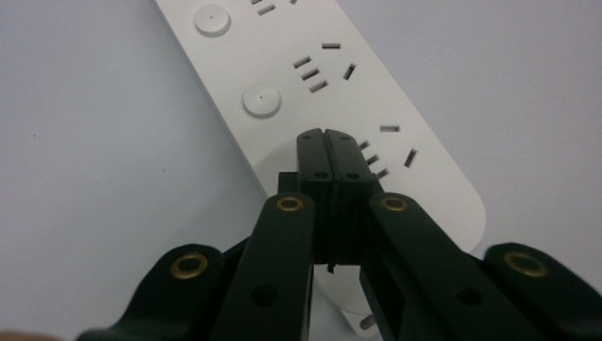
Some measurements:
The picture puts the point at column 202, row 259 at a depth of 6 centimetres.
The estimated depth of the point at column 420, row 242 from the camera is 6 centimetres.
Comparing the point at column 142, row 125 and the point at column 252, row 118, the more distant object is the point at column 142, row 125.
